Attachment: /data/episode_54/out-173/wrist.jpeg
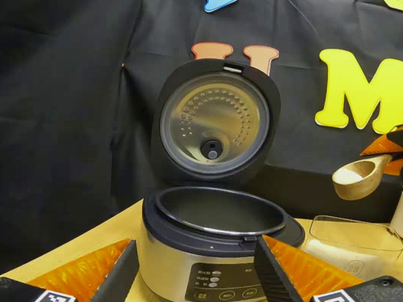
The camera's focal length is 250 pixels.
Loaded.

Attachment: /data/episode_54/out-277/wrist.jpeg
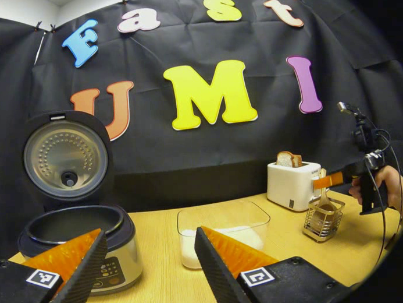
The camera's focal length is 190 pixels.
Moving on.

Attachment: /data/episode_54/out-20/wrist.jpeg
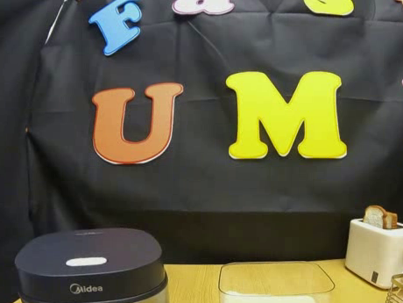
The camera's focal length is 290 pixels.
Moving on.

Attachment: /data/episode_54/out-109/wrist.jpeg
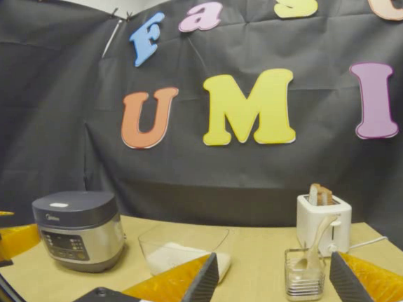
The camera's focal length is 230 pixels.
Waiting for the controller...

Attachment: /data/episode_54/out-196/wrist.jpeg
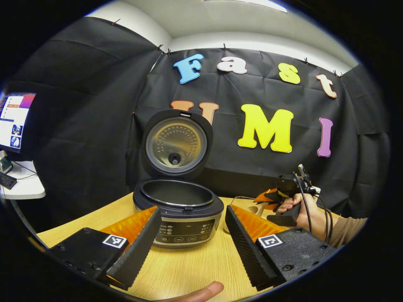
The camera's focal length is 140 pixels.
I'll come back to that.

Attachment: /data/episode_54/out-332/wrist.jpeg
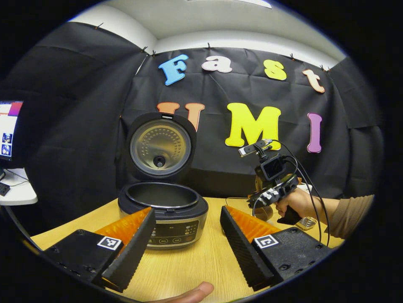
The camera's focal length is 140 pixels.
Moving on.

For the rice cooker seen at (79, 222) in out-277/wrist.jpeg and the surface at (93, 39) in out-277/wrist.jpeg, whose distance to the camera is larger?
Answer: the surface at (93, 39) in out-277/wrist.jpeg
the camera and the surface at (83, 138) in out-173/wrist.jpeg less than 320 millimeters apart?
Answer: no
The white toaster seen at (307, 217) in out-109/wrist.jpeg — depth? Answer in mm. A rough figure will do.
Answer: 518 millimeters
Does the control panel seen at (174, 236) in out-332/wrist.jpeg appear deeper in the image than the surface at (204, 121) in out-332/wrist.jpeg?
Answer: no
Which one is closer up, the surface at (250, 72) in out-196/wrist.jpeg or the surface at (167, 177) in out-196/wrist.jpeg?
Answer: the surface at (167, 177) in out-196/wrist.jpeg
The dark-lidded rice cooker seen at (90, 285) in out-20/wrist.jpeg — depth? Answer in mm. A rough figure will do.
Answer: 244 millimeters
